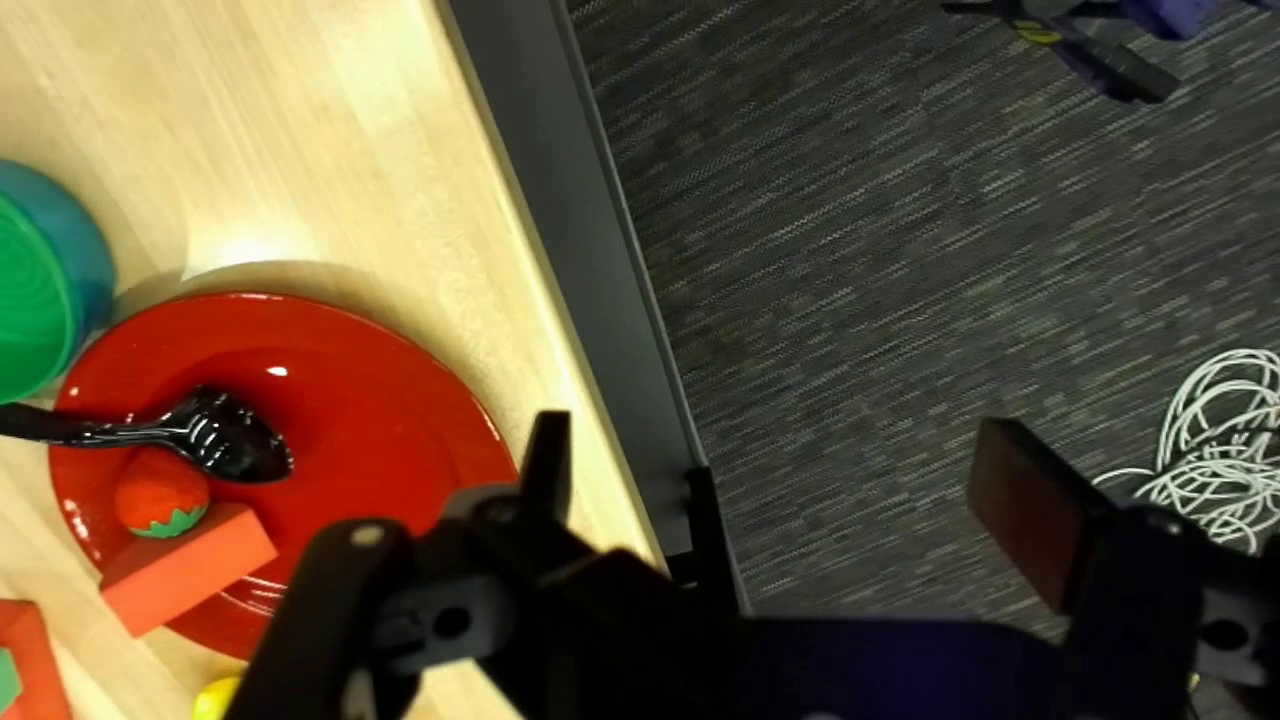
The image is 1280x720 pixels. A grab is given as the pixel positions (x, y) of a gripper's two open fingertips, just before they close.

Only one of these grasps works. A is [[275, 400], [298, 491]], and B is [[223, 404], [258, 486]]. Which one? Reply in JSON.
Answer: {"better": "B", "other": "slips"}

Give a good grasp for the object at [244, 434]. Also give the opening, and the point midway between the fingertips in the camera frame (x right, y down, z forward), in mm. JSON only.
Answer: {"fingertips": [[229, 387], [268, 499]], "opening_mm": 75, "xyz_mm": [-213, 47, 401]}

